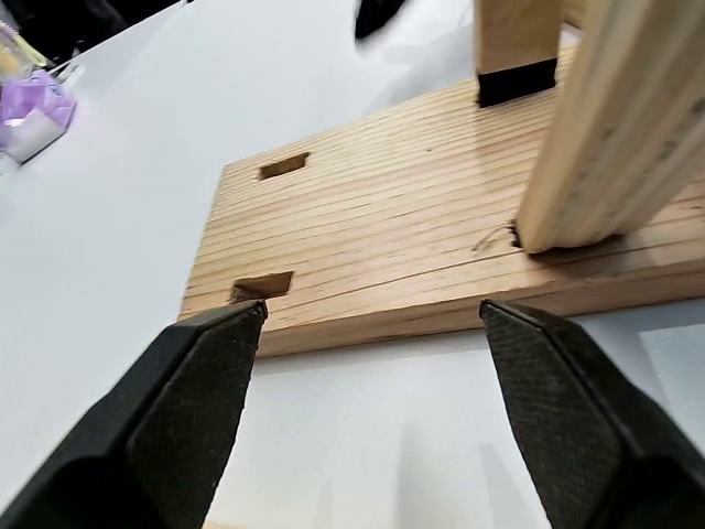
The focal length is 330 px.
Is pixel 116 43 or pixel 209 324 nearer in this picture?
pixel 209 324

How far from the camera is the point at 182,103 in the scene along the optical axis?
0.382 m

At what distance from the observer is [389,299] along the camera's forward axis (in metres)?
0.137

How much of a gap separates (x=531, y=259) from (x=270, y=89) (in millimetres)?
307

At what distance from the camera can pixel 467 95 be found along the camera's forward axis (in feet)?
0.598

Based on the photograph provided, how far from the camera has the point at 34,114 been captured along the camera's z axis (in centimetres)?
46.1

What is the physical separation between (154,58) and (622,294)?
0.661 m

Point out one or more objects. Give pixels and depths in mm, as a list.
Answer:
- board (420, 233): 148 mm

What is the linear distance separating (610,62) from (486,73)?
11.7 centimetres

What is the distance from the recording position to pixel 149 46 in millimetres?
551

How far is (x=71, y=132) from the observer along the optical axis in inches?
18.83

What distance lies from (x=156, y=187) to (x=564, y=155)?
1.090 ft

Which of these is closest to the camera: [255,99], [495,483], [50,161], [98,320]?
[495,483]

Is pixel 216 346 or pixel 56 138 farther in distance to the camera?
pixel 56 138

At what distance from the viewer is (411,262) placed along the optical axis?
0.142 m

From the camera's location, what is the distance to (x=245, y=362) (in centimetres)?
8.5

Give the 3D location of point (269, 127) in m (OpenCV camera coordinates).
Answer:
(-0.082, -0.138, 0.290)

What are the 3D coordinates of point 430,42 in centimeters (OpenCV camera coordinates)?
(5.2, -19.2, 26.4)
